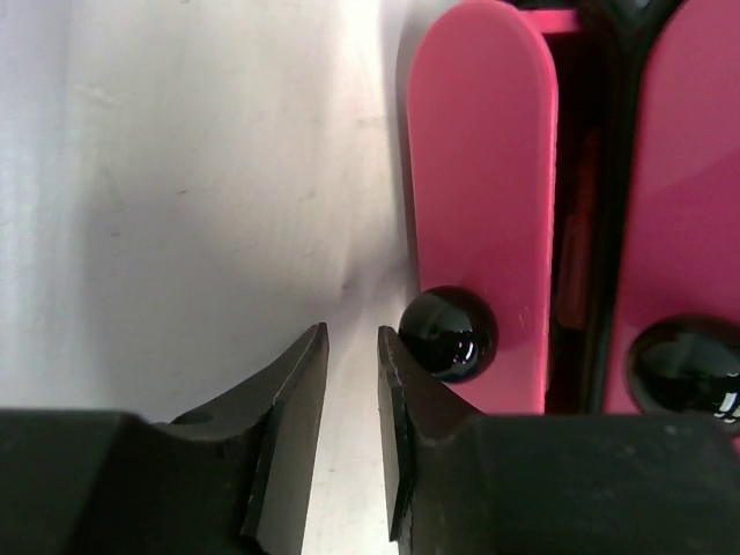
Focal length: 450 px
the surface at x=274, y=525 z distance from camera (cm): 6.8
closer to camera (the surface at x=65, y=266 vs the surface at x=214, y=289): surface at x=65, y=266
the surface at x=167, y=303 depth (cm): 11.8
